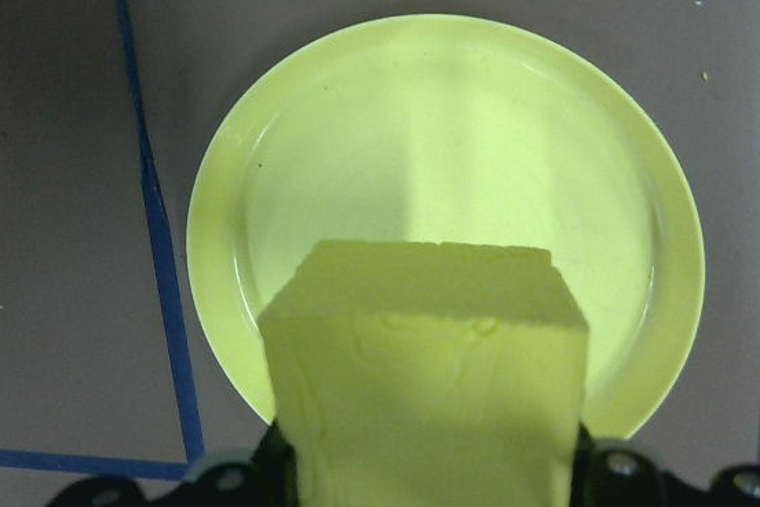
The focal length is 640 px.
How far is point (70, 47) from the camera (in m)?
0.257
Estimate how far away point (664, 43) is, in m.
0.213
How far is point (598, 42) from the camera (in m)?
0.217
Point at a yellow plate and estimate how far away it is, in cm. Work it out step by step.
Location: (461, 128)
Edge pixels: (191, 210), (700, 233)
Size in pixels = √((700 - 191)² + (233 - 210)²) = 510 px
True size ≈ 18.1 cm
Distance = focal length · true size / size in pixels = 640 · 18.1 / 510 = 22.7 cm
